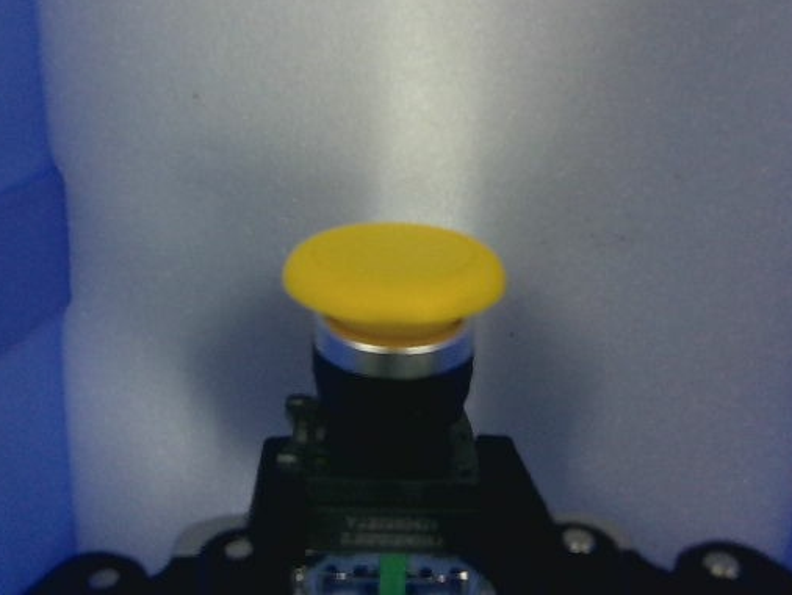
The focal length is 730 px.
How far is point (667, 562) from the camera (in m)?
0.203
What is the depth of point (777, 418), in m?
0.191
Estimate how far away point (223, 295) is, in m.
0.199
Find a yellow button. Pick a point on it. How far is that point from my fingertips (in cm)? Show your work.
Where the fingertips would meet: pixel (387, 481), depth: about 16.0 cm
Yellow button: pixel (390, 281), depth: about 13.2 cm
Forward = object depth - fingertip depth = 13.2 - 16.0 = -2.8 cm
Right of the fingertips: about -0.1 cm
Down from the fingertips: about -4.6 cm
Distance = sqrt(forward^2 + right^2 + down^2) = sqrt((-2.8)^2 + (-0.1)^2 + (-4.6)^2) = 5.4 cm
